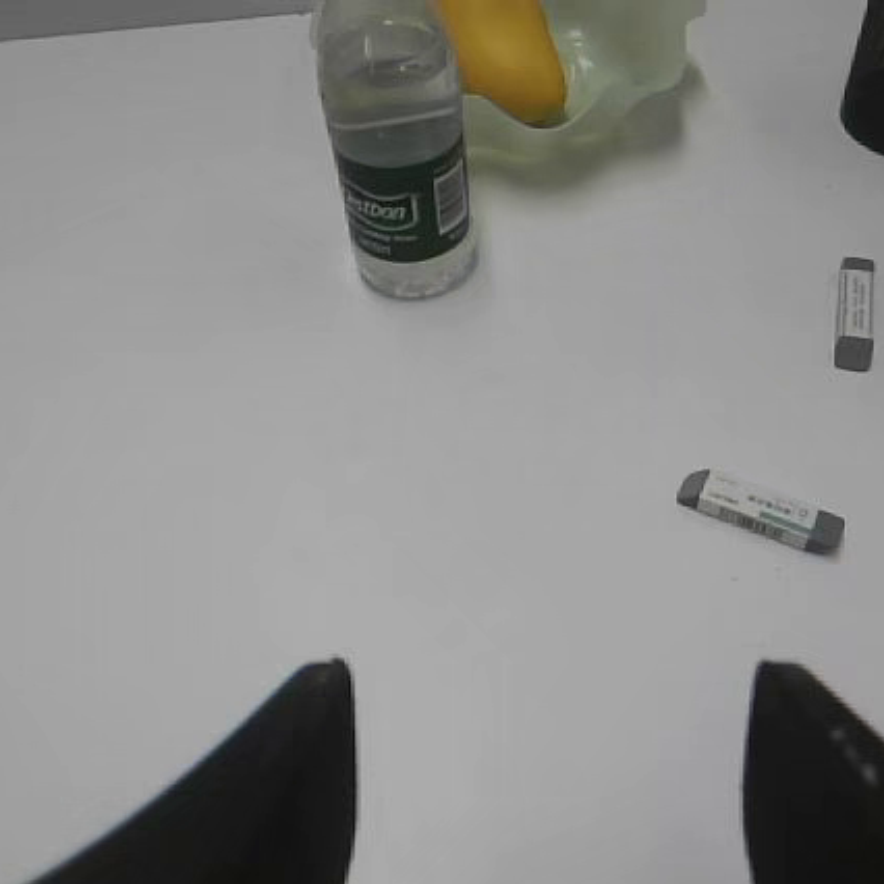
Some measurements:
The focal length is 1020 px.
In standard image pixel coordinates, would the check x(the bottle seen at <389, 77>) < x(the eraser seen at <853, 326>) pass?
Yes.
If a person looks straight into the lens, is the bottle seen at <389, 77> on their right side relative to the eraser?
Yes.
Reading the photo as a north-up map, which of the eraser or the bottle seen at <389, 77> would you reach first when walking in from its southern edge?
The eraser.
